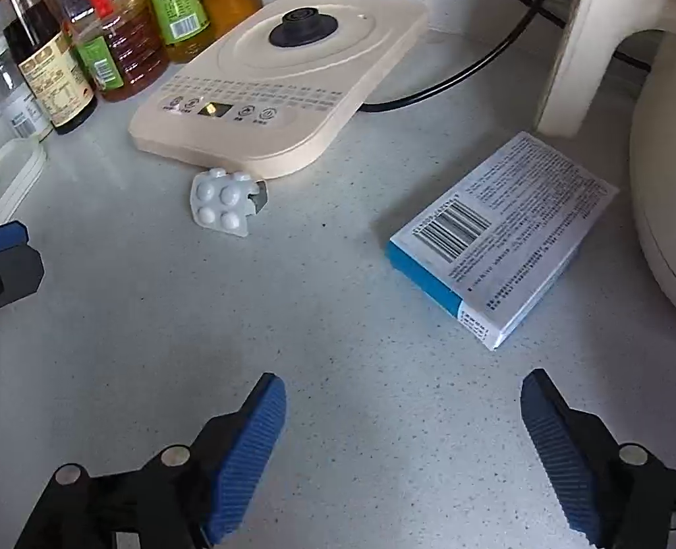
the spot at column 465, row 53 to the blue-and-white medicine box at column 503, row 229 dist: 19.8 cm.
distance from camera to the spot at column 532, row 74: 25.6 cm.
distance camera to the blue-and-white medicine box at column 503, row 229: 16.6 cm.
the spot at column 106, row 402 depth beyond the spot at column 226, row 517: 11.4 cm.
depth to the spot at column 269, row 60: 26.8 cm.
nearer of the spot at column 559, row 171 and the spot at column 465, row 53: The spot at column 559, row 171.
